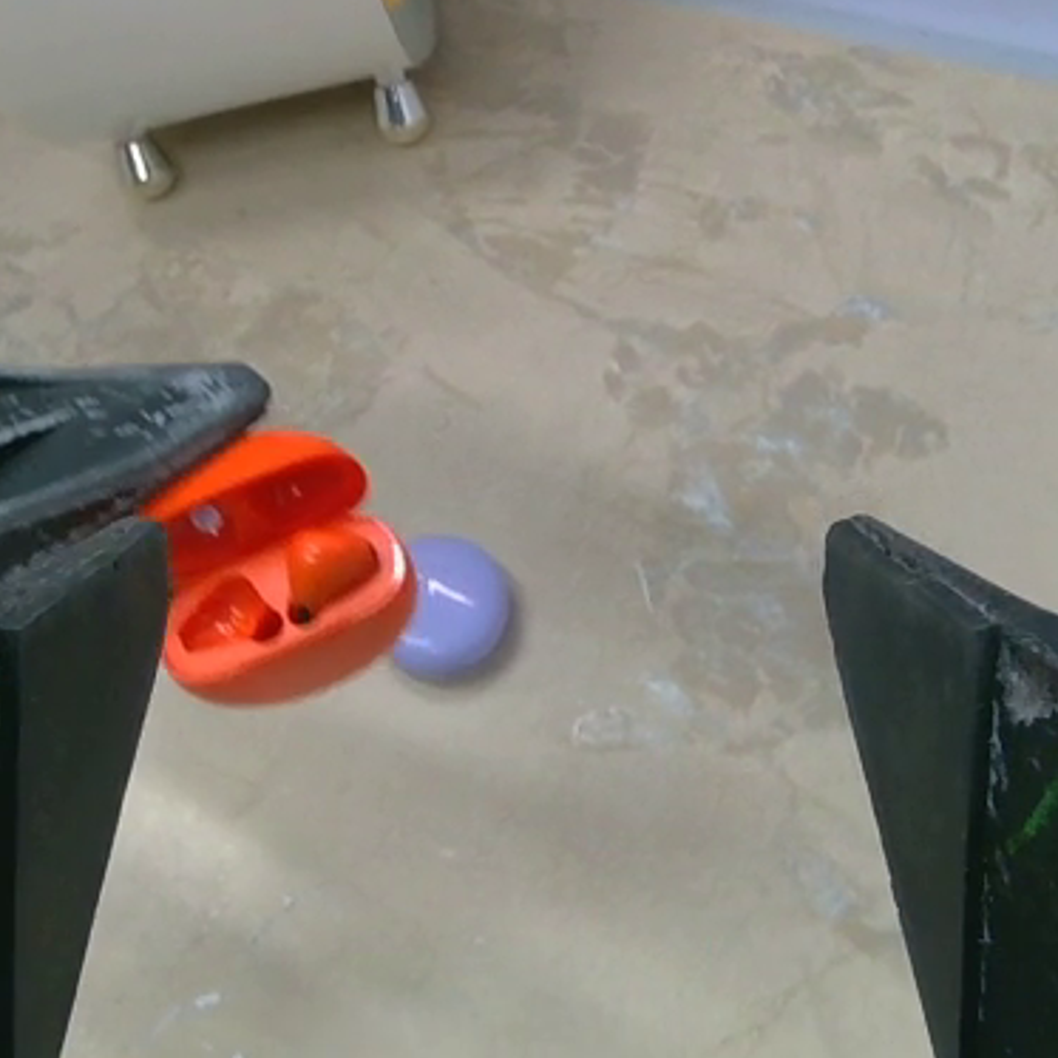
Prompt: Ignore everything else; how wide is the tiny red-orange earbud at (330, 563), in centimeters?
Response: 1.6

